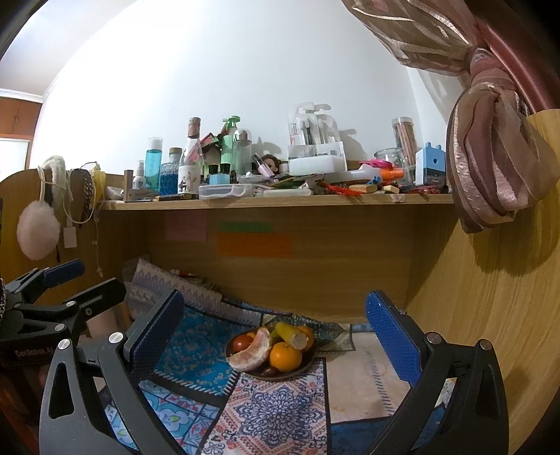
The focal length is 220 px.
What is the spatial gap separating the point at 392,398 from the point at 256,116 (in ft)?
2.36

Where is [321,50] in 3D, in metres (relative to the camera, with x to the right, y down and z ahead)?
(0.143, -0.543, 0.468)

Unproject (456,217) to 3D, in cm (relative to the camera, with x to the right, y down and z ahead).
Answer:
(31.3, -2.5, 27.4)

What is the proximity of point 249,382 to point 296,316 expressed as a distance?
0.24 metres

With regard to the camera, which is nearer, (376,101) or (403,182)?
(403,182)

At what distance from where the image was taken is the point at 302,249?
0.53 meters

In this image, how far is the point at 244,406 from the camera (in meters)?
0.27

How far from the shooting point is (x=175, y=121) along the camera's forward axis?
58.5cm

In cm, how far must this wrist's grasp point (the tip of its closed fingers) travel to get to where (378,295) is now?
6.1

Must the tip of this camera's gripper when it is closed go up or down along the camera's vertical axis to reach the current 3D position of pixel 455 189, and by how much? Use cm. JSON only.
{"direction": "up", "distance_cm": 8.0}

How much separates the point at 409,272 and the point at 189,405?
572 millimetres

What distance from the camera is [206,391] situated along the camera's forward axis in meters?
0.30

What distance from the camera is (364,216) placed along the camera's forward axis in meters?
0.49

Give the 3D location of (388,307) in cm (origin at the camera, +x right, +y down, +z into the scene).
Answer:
(5.3, 3.5, 8.5)

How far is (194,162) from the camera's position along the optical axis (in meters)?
0.38

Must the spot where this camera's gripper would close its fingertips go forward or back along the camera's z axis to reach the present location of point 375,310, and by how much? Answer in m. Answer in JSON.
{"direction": "back", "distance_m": 0.035}

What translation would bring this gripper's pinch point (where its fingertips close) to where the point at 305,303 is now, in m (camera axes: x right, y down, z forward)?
(0.081, 0.153, 0.419)

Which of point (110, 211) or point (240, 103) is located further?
point (240, 103)

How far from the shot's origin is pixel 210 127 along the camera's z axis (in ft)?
1.85

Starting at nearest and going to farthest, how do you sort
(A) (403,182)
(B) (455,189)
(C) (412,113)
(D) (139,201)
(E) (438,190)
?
(B) (455,189) < (E) (438,190) < (A) (403,182) < (D) (139,201) < (C) (412,113)

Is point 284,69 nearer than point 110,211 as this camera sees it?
No

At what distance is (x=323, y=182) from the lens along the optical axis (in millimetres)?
315

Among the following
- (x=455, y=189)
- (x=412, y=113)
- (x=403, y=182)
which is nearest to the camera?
(x=455, y=189)

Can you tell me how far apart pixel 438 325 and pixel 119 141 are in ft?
3.72

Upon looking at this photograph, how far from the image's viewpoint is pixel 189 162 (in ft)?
1.24

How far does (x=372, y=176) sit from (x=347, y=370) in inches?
14.84

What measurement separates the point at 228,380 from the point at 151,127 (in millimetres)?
785
